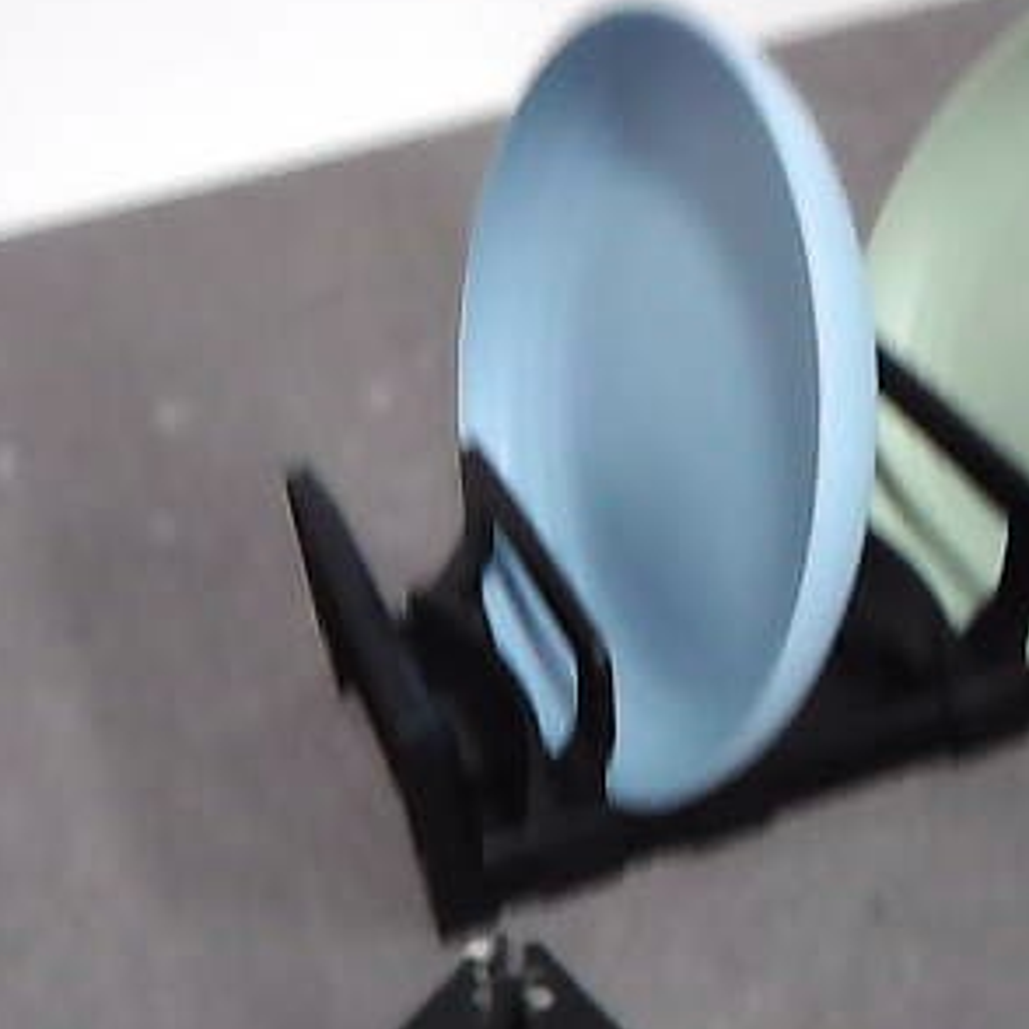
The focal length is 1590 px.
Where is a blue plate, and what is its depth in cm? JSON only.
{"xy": [666, 309], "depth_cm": 41.7}
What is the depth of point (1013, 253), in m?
0.499
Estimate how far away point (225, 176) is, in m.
0.763
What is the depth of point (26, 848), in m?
0.460
